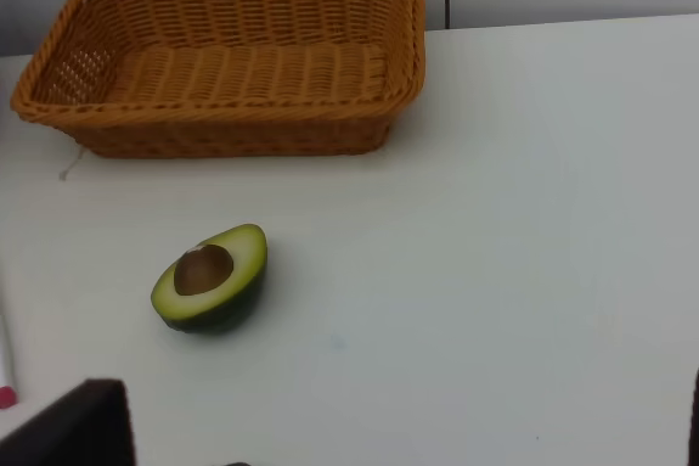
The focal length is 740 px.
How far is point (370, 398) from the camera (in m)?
0.42
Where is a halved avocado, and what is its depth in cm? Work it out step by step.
Position in the image: (207, 291)
Opposite edges: (163, 318), (267, 252)
Size in the image = sqrt((267 - 163)^2 + (318 - 252)^2) = 123 px
Real size: about 7.2 cm
Depth = focal length * real size / size in the image = 740 * 7.2 / 123 = 43.3 cm
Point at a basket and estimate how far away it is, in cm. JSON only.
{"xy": [296, 62], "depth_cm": 64.3}
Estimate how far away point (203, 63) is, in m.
0.65
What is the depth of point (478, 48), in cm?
65.0
